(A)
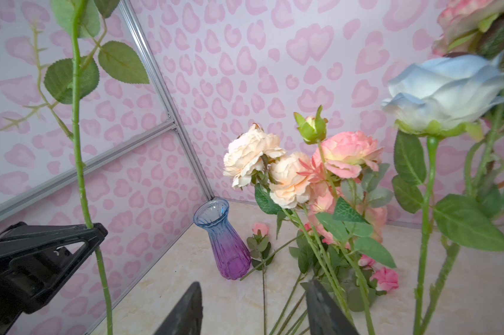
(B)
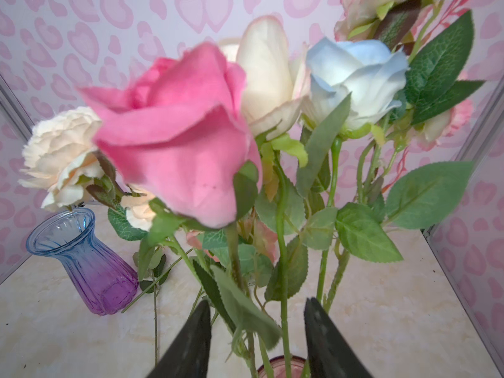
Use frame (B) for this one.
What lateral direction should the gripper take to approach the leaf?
right
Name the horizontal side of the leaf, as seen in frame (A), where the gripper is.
right
